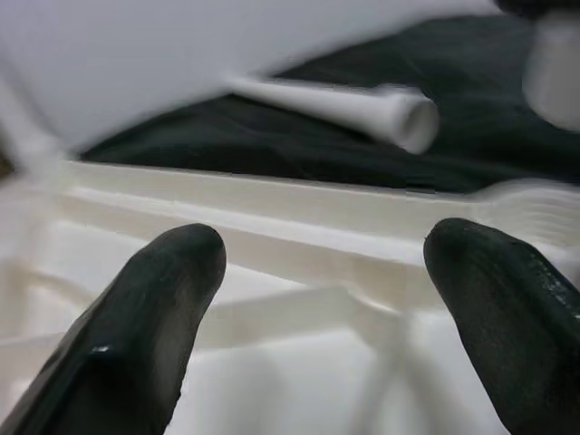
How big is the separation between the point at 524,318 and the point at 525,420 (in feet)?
0.061

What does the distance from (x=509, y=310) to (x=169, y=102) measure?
1.607ft

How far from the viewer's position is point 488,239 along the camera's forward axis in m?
0.075

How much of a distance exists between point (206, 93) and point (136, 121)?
99mm

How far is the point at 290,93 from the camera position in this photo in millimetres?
399

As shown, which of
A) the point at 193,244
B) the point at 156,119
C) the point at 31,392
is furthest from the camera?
the point at 156,119

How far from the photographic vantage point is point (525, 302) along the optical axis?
2.49 inches

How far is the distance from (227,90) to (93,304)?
0.491 m

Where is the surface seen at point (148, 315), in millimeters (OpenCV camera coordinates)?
(-24, 16, 61)

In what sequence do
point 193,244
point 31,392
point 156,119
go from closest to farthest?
point 31,392, point 193,244, point 156,119

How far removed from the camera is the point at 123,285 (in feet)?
0.212

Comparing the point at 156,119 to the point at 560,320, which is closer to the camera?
the point at 560,320

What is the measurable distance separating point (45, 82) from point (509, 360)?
1.643ft

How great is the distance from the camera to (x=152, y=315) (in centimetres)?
6.2

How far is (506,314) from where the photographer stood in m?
0.068

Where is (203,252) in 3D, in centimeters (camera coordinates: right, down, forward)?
(-2.1, 0.8, 8.7)

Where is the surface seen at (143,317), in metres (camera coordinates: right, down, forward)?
(-0.025, 0.016, 0.060)

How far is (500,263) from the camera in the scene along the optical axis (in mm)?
69

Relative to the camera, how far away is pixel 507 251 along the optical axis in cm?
7.0

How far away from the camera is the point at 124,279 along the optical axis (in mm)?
66
